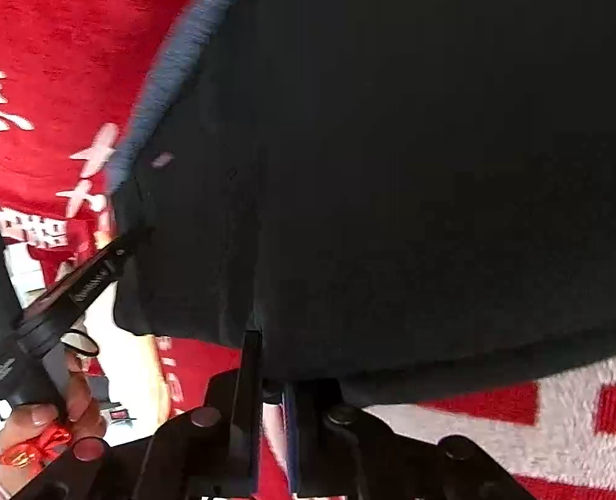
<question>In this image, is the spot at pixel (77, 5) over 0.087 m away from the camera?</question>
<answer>yes</answer>
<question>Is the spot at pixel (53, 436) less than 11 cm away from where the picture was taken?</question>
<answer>no</answer>
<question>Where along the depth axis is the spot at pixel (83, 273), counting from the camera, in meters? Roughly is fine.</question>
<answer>0.25 m</answer>
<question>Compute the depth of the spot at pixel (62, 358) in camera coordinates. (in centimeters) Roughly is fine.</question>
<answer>26 cm</answer>
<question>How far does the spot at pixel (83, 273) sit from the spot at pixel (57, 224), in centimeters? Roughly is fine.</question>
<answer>87 cm</answer>
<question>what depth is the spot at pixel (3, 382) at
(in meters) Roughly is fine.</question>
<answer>0.20 m</answer>
